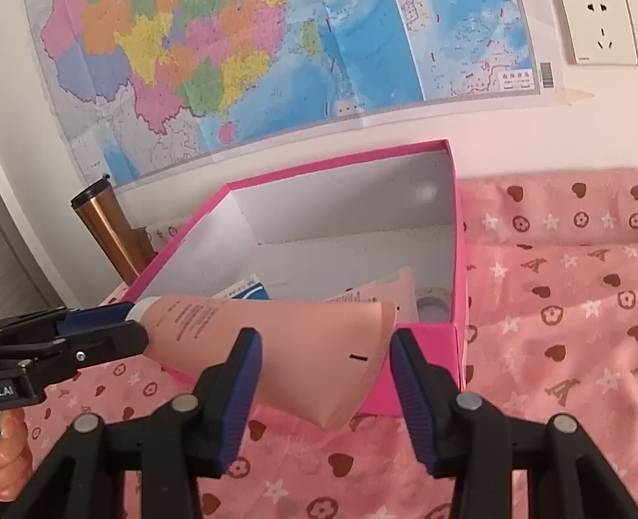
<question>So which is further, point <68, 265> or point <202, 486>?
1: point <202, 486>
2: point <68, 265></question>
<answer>2</answer>
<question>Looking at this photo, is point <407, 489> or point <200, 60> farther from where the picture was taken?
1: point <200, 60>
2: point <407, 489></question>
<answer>1</answer>
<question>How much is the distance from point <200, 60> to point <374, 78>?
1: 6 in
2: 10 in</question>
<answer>2</answer>
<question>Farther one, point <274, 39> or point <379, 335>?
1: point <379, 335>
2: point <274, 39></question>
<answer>2</answer>
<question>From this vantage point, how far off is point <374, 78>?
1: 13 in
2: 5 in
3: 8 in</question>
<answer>1</answer>
